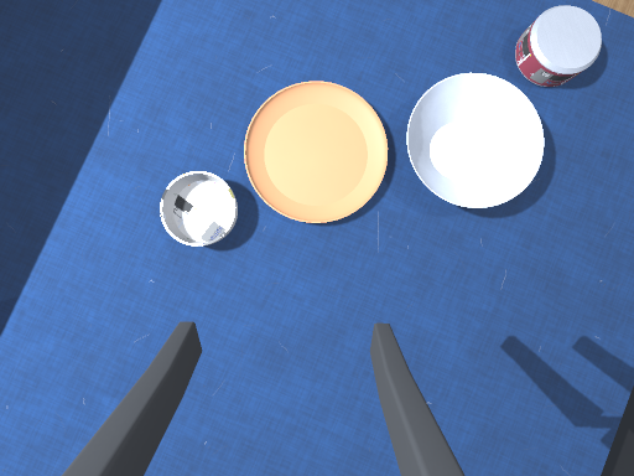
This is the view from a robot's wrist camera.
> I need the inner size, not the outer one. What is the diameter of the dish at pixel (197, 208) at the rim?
82 mm
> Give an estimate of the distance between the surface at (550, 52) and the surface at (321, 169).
301 mm
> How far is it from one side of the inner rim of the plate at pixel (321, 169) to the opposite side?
173 mm
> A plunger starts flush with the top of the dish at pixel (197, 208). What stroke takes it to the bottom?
20 mm
